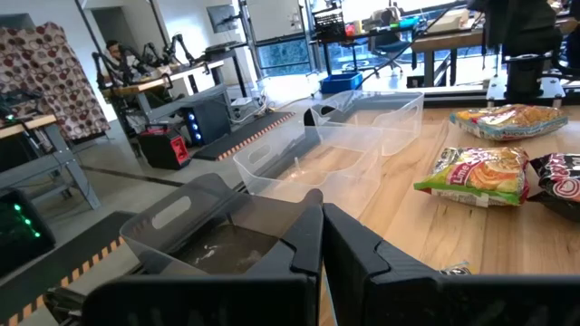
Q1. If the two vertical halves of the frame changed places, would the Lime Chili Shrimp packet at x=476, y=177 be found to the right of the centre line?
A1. no

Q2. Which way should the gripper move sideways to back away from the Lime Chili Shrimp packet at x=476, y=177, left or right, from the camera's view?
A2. left

